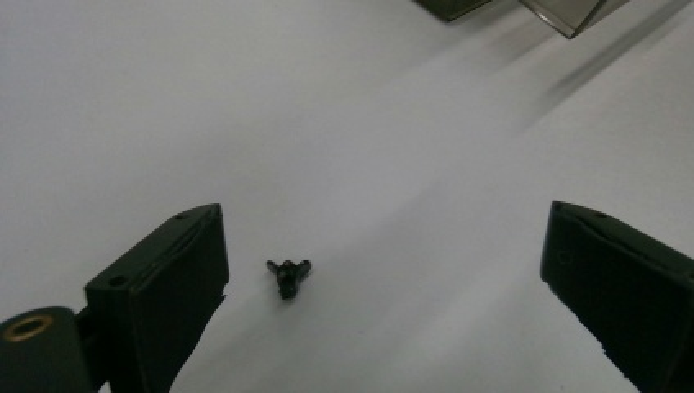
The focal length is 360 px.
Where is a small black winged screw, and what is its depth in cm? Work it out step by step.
Location: (287, 272)
Endpoints: (288, 261), (288, 298)
Size in the image = 298 − 261 = 37 px
Actual size ≈ 1.4 cm
Depth = focal length × actual size ÷ size in the image = 360 × 1.4 ÷ 37 = 13.6 cm
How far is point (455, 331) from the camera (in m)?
0.131
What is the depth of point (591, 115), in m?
0.190
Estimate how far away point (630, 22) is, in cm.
23.6
